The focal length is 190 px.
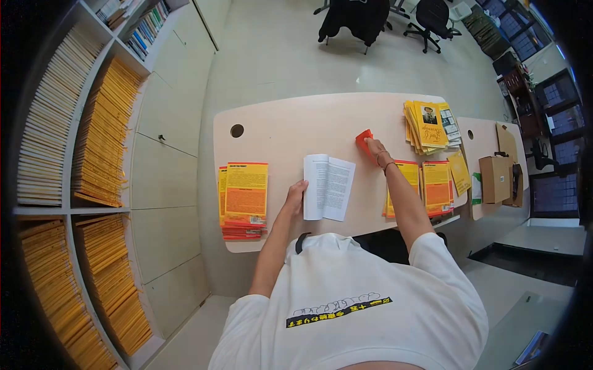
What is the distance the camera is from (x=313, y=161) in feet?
2.226

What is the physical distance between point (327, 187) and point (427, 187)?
0.448 m

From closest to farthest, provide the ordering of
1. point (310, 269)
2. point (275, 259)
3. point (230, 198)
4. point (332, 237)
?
point (310, 269) < point (275, 259) < point (332, 237) < point (230, 198)

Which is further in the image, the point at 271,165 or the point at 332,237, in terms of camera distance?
the point at 271,165

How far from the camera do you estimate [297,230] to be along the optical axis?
0.719 meters

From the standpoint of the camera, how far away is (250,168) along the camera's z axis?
0.678 m

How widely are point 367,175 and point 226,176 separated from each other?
1.792 feet

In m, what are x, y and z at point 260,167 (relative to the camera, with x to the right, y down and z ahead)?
(-0.150, -0.057, 0.675)

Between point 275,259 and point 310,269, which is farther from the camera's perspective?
point 275,259

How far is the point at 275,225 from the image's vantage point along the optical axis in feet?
1.805

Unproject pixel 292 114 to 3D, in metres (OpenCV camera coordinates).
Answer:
(-0.037, -0.279, 0.724)

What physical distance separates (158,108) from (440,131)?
1.982 meters

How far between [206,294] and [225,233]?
3.637 feet

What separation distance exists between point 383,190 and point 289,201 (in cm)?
37.6

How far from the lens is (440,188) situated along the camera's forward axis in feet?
2.265

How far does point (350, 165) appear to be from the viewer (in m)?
0.723

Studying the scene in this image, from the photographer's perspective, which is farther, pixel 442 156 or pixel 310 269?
pixel 442 156

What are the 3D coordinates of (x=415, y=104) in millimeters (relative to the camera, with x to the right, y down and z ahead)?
(496, -346, 668)

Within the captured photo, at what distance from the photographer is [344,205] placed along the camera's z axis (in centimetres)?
71.9

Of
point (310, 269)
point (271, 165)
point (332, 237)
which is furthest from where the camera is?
point (271, 165)

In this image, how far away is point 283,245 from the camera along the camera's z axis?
513 millimetres

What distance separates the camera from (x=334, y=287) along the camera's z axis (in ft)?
0.911

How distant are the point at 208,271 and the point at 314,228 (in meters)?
1.278
